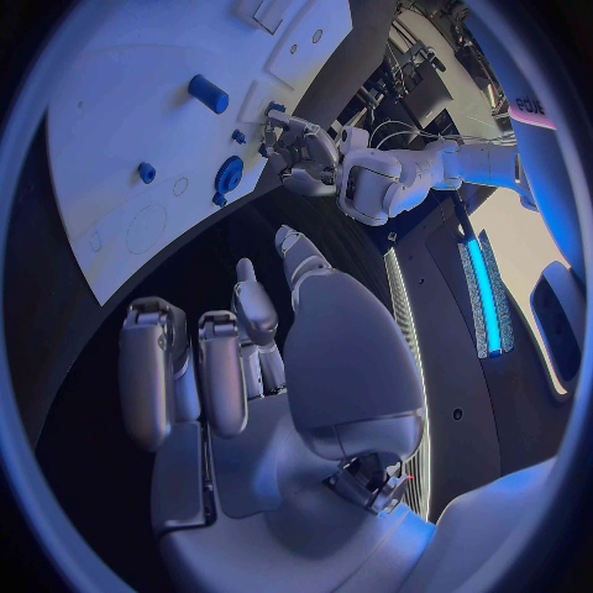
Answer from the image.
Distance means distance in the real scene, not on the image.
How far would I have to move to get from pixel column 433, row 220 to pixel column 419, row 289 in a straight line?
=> approx. 120.4 centimetres
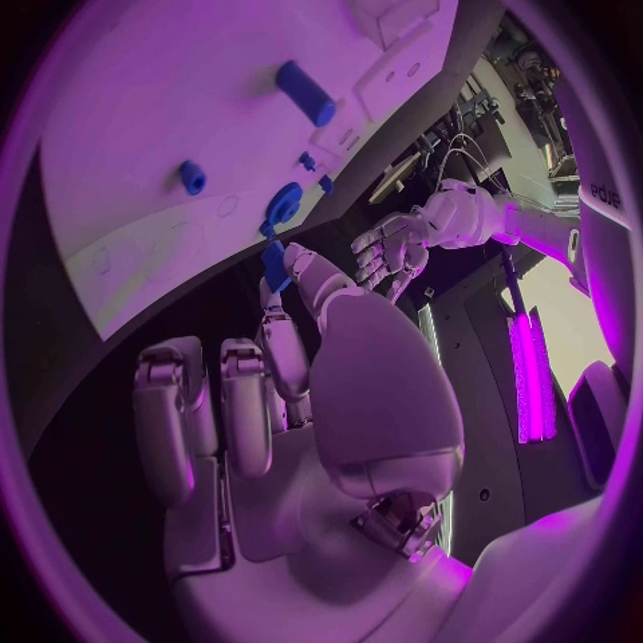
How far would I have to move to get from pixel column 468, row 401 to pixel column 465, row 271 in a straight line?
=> approx. 190.2 centimetres
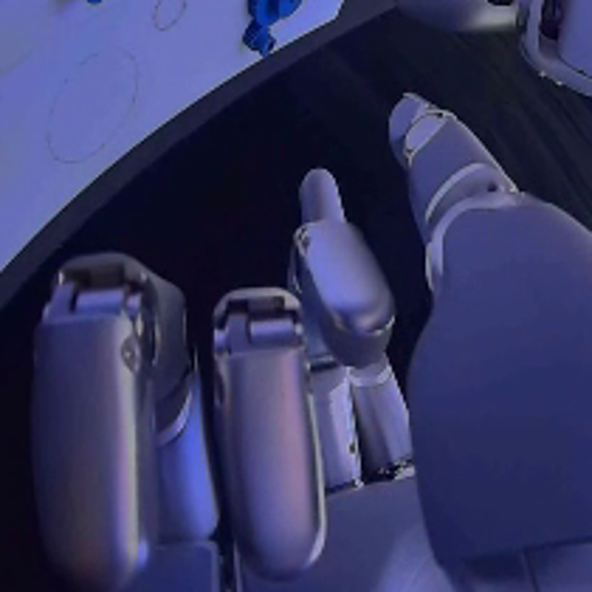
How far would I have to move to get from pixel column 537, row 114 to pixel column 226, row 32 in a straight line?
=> approx. 164.5 centimetres
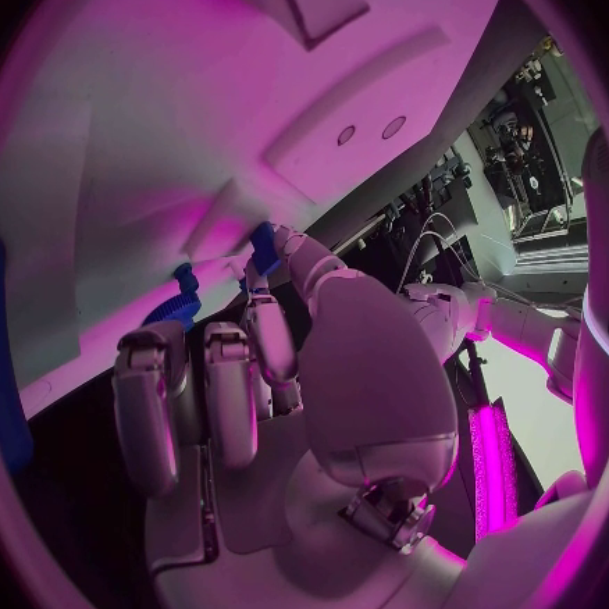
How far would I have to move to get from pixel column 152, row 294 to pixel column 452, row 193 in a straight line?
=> approx. 161.6 centimetres
